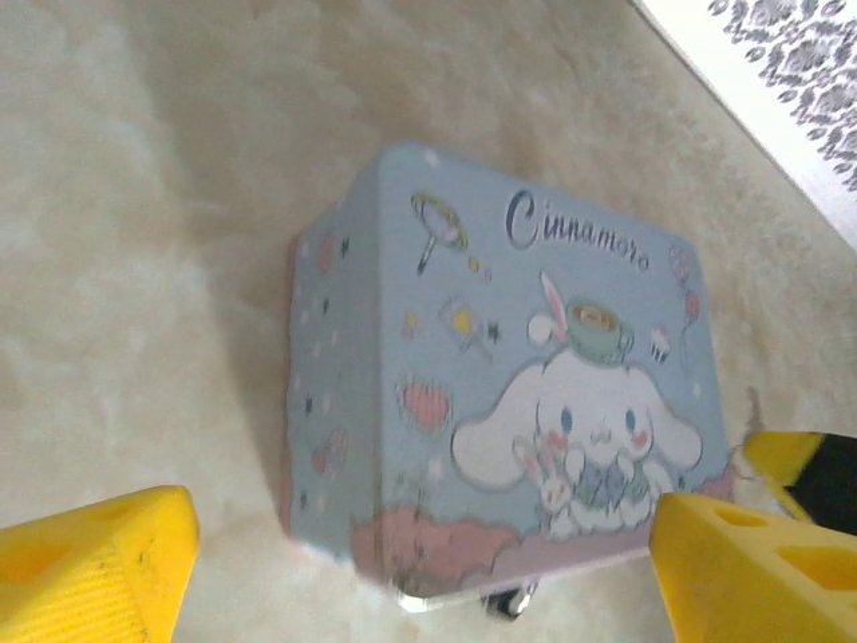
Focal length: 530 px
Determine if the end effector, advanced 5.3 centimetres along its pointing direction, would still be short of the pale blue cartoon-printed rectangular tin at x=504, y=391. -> Yes
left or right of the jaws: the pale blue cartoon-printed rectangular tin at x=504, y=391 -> right
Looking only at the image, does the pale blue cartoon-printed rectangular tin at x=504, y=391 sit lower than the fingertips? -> No
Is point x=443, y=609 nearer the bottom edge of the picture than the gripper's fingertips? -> Yes
